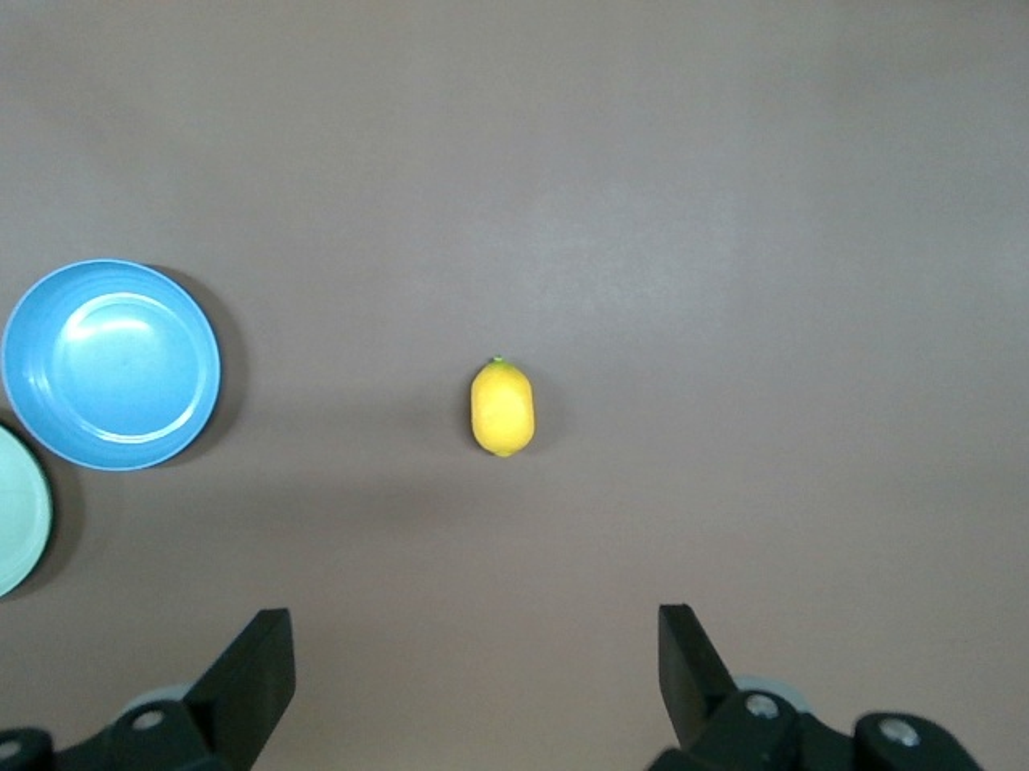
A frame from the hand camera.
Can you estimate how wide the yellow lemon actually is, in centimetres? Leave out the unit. 6
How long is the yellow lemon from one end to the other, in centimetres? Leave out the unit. 9
